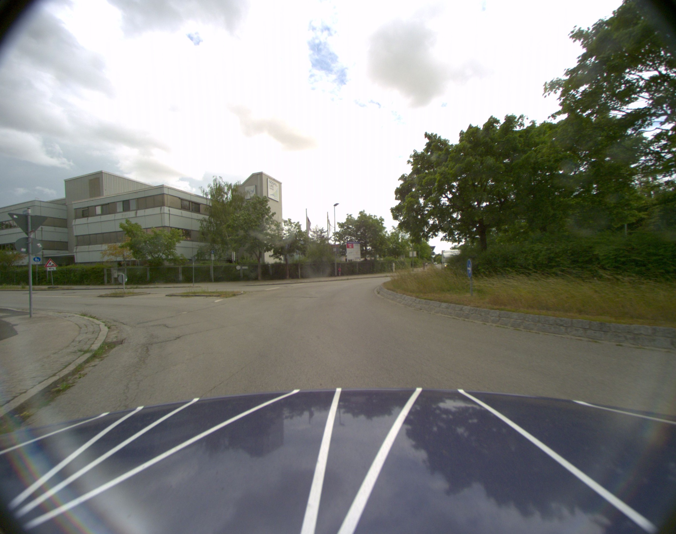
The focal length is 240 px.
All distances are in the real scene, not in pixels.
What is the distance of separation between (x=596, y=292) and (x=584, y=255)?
3.39 metres

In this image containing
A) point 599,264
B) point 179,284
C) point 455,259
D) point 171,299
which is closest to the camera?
point 599,264

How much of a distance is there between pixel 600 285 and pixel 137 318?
13.7 m

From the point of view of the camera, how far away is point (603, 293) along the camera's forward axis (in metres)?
5.24

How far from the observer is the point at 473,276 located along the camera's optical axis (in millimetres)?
8454

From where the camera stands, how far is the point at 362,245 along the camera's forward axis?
3587 cm

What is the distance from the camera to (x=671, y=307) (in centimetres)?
419

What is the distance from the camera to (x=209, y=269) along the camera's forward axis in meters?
24.4

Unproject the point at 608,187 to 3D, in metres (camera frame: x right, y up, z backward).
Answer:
(11.47, 3.48, -10.12)

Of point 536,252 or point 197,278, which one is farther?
point 197,278

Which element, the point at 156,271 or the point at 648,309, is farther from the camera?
the point at 156,271

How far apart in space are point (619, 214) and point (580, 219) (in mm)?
1619

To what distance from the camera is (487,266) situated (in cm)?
964

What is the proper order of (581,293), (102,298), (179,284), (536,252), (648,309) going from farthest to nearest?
(179,284) → (102,298) → (536,252) → (581,293) → (648,309)

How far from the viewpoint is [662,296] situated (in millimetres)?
4343

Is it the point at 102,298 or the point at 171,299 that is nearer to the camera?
the point at 171,299

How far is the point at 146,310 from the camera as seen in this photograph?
389 inches

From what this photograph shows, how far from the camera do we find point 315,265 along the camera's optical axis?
2712cm

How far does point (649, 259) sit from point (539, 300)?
3899 mm

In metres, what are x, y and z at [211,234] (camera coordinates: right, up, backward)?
(-17.34, 4.79, -32.30)

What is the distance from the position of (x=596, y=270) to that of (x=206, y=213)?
42929 millimetres

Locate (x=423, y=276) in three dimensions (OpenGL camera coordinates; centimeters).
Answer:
(370, -31, -1045)

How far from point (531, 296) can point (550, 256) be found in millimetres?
3333
